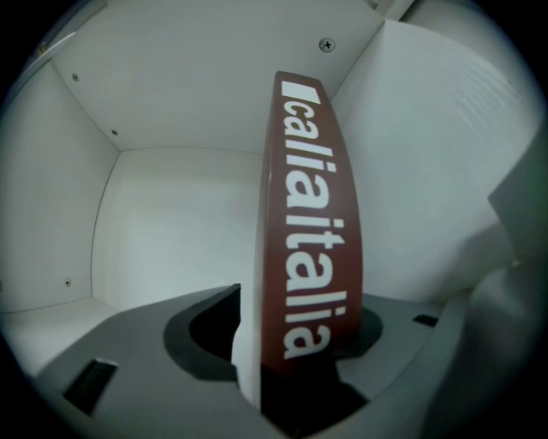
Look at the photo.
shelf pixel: [171, 214]
